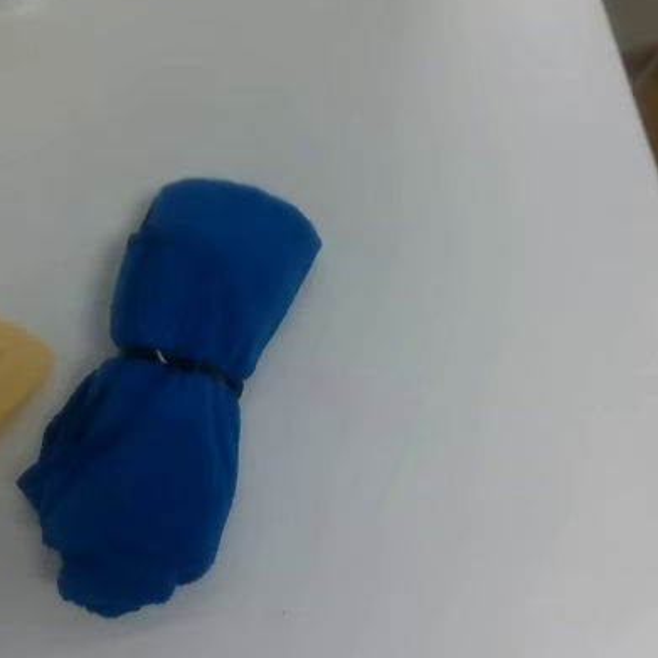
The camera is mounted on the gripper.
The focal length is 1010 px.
**Question:** In the left-right direction, how far is the rolled blue cloth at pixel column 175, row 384 from the fingers?
**Answer:** 5.1 centimeters to the left, roughly.

**Question:** How far should I advance the hand so its fingertips are level with the rolled blue cloth?
**Answer:** About 22.9 centimeters, forward only.

